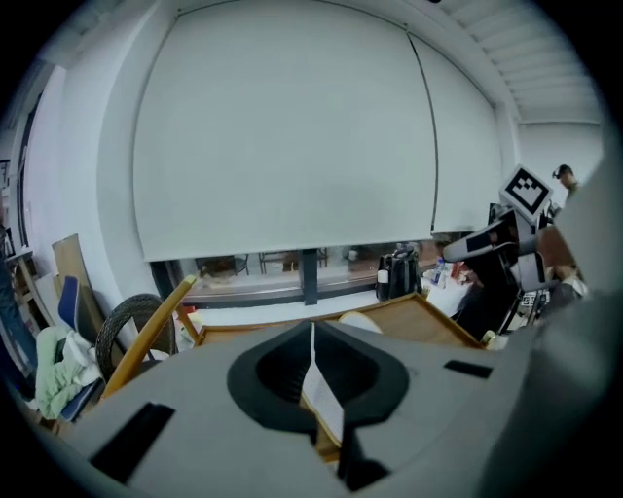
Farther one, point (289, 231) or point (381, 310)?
point (289, 231)
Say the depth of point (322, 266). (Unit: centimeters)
roughly 115.9 cm
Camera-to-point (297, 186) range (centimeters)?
roughly 60.5 cm
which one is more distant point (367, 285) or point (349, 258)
point (349, 258)
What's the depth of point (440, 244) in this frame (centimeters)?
roughly 129.5 cm
